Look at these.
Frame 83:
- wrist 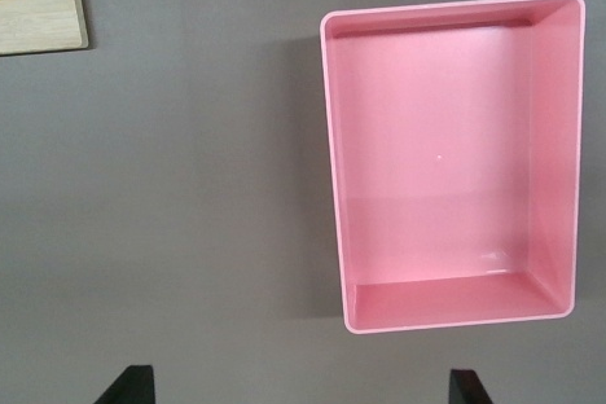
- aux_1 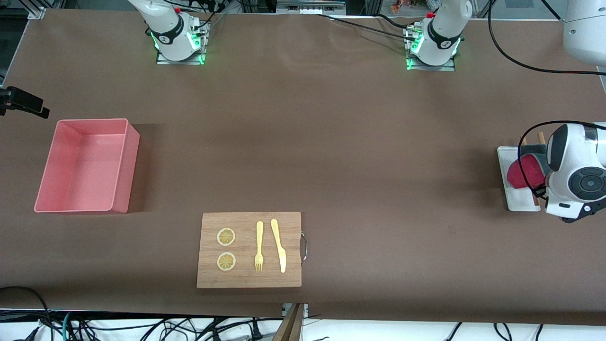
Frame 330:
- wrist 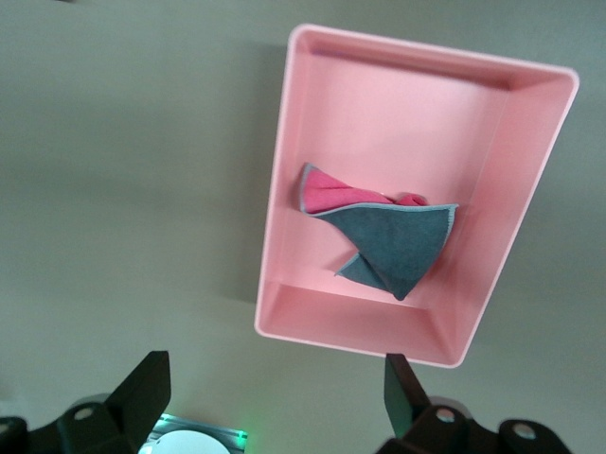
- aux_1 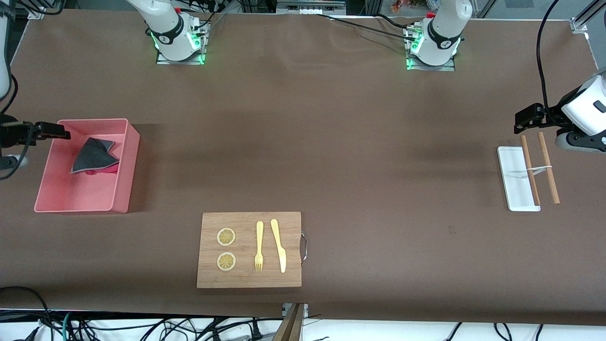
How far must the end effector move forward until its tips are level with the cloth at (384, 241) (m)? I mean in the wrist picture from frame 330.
I'd say 0.278 m.
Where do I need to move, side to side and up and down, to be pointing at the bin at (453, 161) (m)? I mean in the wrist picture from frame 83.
0.146 m to the right and 0.052 m up in the tool frame.
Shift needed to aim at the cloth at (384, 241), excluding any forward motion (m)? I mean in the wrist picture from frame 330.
Jog 0.108 m to the right and 0.012 m up.
